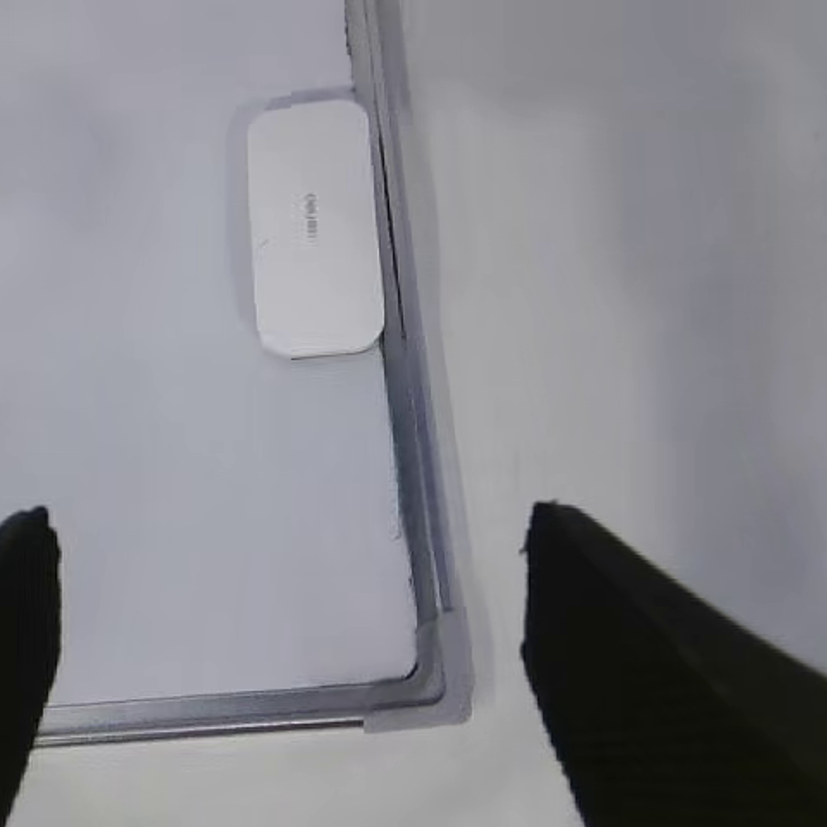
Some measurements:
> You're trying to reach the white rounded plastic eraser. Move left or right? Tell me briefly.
Right!
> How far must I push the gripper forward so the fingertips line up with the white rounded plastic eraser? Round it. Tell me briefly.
32 centimetres in the pointing direction.
